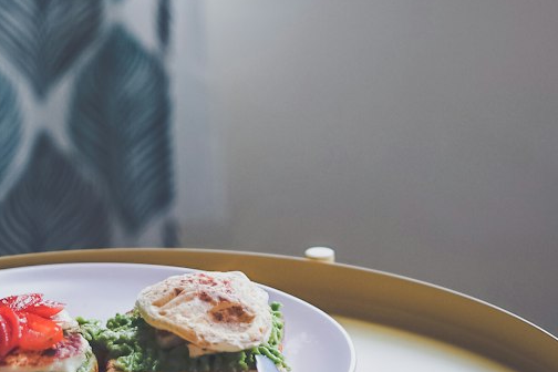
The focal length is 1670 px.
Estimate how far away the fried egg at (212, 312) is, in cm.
112.8
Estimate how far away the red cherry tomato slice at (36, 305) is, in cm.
116.2
